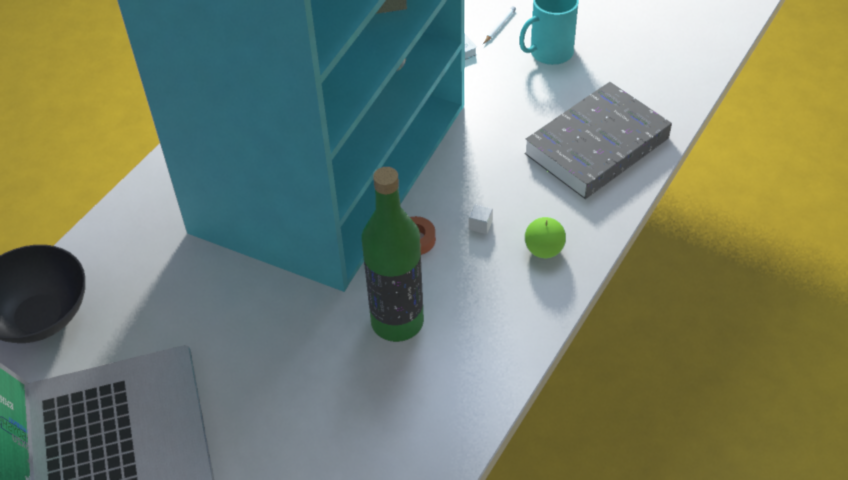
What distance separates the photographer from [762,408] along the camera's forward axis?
2.28m

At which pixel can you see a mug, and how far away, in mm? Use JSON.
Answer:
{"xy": [551, 31], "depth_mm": 1875}

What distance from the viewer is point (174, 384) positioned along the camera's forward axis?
1.52 meters

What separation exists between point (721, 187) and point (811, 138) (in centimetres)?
29.3

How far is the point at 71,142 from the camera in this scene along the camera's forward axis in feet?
9.29

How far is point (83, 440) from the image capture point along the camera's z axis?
1470 mm

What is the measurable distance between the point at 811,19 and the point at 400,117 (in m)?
1.82

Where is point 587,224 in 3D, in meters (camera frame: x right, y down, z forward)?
(0.248, -0.024, 1.699)

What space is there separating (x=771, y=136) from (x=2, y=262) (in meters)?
1.89

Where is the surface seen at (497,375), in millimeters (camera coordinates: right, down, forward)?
(101, 185, 1531)

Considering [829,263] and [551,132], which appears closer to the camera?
[551,132]

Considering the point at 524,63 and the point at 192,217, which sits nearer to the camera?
the point at 192,217

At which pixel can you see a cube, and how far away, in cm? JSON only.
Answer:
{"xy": [480, 219], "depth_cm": 167.3}

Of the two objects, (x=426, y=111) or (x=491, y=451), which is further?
(x=426, y=111)

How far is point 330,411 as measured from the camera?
150.2 cm

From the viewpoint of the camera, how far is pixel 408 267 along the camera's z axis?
145.4 cm

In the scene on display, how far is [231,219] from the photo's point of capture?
1.62 m

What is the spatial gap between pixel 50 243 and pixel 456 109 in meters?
1.23

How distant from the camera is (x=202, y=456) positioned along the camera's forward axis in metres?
1.45
